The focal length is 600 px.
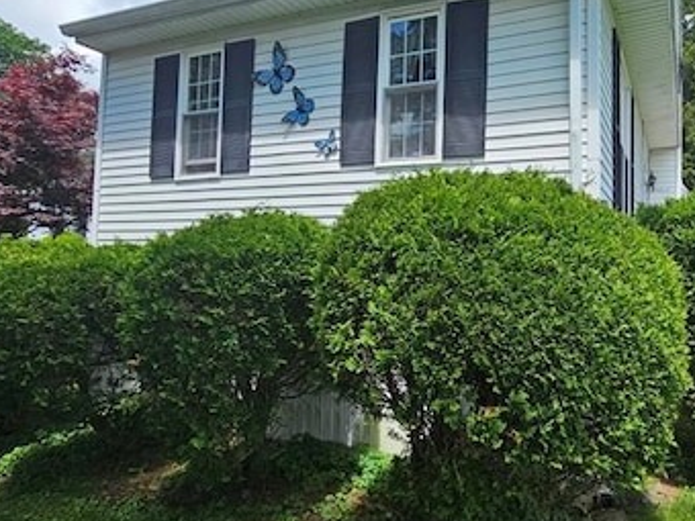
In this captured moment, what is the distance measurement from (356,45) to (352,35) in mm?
130

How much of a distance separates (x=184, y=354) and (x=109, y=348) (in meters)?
1.24

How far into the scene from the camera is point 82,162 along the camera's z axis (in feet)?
33.0

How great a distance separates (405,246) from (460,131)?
3.08m

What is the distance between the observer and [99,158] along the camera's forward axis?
846 cm

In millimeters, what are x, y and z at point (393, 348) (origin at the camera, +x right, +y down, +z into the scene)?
(225, 398, 2751)

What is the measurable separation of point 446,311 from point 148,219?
6.08 m

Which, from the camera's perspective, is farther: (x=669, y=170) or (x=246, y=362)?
(x=669, y=170)

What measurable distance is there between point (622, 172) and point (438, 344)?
537cm

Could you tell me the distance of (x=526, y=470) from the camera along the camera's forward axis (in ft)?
8.78

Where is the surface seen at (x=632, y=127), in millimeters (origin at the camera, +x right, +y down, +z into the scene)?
(4344, -2033, 8493)

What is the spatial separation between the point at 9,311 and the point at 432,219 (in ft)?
10.7

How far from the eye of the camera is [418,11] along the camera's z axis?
19.5 feet

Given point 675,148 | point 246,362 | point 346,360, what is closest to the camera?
point 346,360

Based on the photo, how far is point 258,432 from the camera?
385 centimetres

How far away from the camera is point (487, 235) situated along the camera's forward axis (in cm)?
273

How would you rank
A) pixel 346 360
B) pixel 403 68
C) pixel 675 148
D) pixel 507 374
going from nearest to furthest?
pixel 507 374 < pixel 346 360 < pixel 403 68 < pixel 675 148

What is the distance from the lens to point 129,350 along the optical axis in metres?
4.07

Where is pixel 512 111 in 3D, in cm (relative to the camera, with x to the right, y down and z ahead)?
(154, -139, 537)

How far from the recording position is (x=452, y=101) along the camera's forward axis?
565 centimetres

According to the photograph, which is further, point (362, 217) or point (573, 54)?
point (573, 54)

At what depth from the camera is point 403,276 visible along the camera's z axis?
279cm

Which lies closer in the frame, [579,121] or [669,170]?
[579,121]
